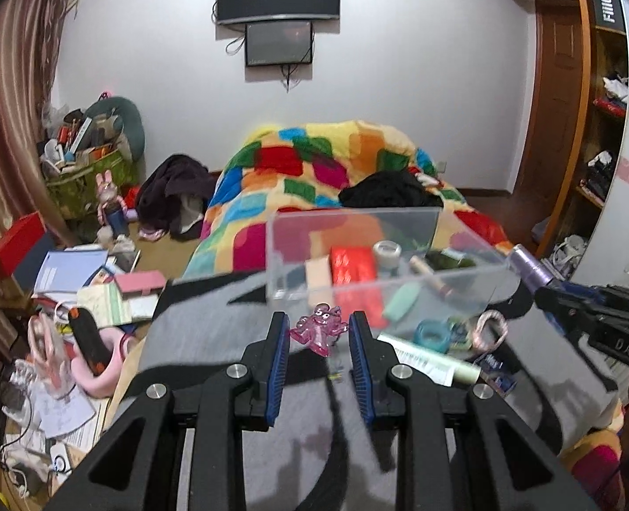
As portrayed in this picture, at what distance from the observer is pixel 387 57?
1.376 meters

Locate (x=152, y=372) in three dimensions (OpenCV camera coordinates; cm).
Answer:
(-15.3, 11.1, 20.6)

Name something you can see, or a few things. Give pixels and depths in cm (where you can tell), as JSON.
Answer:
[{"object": "clear plastic bin", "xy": [285, 249]}, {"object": "grey-and-black blanket", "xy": [215, 333], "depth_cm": 25.8}, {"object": "translucent pink figure-shaped charm", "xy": [319, 329], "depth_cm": 12.9}, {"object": "red packet", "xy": [351, 262], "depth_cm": 33.3}, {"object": "teal tape roll", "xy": [432, 335], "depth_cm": 24.3}]

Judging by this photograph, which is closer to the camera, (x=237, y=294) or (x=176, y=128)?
(x=237, y=294)

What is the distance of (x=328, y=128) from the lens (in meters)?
0.913

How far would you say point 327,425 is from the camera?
0.181m

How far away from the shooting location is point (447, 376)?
0.195 m

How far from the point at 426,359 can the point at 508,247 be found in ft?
1.982

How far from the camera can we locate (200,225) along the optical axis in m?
0.893

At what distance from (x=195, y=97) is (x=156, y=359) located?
1.710 metres

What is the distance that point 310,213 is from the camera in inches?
13.63

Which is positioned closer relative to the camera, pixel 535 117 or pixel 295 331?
pixel 295 331

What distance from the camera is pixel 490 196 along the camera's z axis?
2.119 meters

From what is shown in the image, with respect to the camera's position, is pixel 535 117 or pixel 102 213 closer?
pixel 102 213

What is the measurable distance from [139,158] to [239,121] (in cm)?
71.2

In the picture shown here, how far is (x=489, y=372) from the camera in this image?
0.650 ft

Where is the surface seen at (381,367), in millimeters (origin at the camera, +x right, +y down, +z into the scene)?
(21, 35, 78)

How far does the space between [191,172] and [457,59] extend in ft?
6.289
